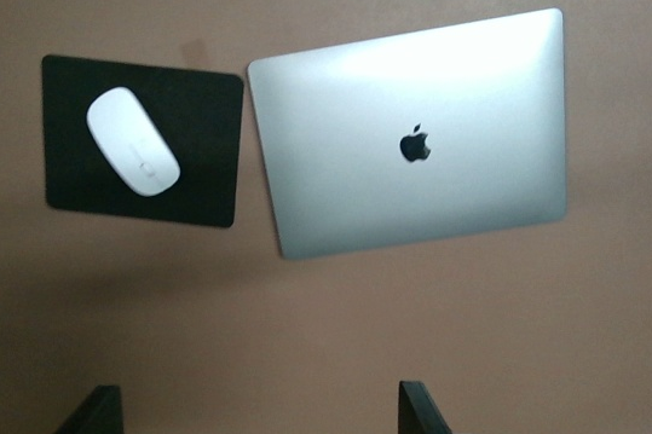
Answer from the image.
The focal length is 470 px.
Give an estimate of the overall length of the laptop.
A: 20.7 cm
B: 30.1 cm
B
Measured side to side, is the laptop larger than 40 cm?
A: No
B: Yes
A
